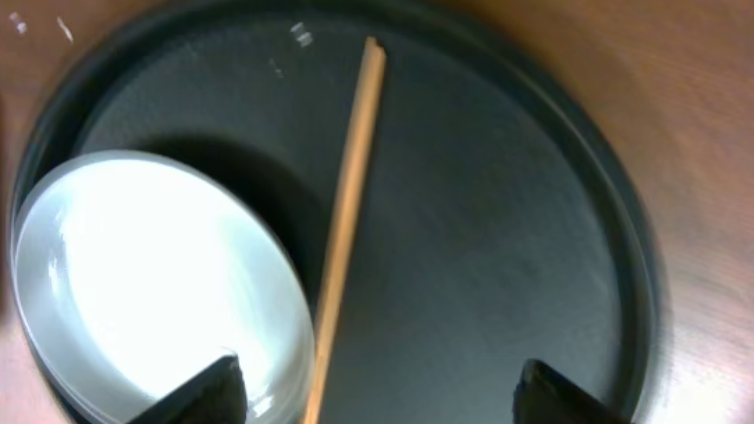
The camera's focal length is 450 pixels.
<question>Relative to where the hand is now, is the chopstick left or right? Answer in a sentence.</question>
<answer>With respect to the fingers, the chopstick is located on the left.</answer>
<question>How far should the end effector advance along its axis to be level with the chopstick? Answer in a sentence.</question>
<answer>Measured along the approach axis, the fingertips are short of the chopstick by 149 millimetres.</answer>
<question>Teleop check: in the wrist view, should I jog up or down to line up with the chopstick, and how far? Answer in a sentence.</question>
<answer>From the hand camera's perspective, the chopstick is offset from the gripper centerline by 16 millimetres up.</answer>
